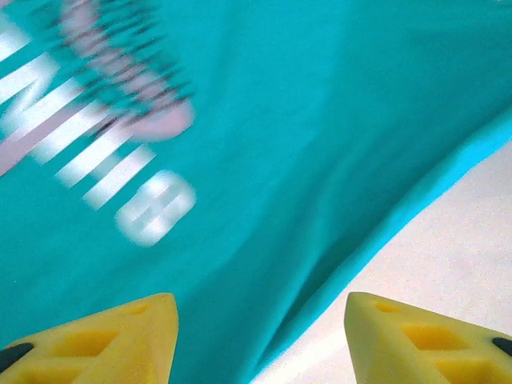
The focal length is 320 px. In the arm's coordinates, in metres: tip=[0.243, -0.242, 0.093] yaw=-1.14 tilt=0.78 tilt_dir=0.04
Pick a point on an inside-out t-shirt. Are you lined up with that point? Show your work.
Inside-out t-shirt: at (304, 104)
Where the gripper would land if it went straight down: (210, 294)
Offset right in the image: about 0.058 m
Offset up in the image: about 0.119 m
Image right, in the arm's axes = (cos(yaw), sin(yaw)) = (cos(-1.14), sin(-1.14)) = (0.418, -0.909)
Image up, in the arm's axes = (-sin(yaw), cos(yaw)) = (0.909, 0.418)
Move = offset right * image right + offset up * image up = 0.058 * (0.418, -0.909) + 0.119 * (0.909, 0.418) = (0.132, -0.003) m
New position = tip + move = (0.243, -0.242) + (0.132, -0.003) = (0.375, -0.245) m
Distance to move = sqrt(0.132^2 + (-0.003)^2) = 0.132 m
Lined up (within 0.02 m)? 0.132 >= 0.02, so no
